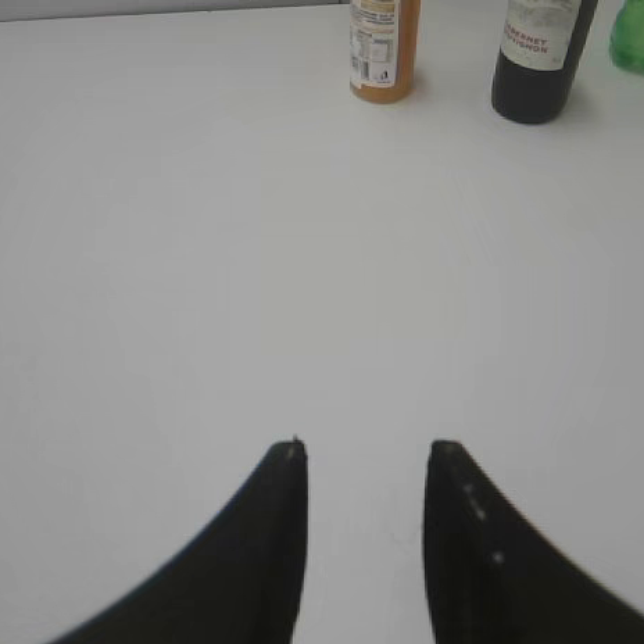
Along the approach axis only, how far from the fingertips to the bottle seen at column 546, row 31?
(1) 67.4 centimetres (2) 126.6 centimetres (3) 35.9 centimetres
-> 3
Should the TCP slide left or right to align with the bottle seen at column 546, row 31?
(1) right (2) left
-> 1
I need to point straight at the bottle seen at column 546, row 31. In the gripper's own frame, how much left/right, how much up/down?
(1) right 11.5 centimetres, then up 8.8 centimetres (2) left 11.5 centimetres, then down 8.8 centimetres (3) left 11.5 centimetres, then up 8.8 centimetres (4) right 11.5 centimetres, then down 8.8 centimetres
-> 1
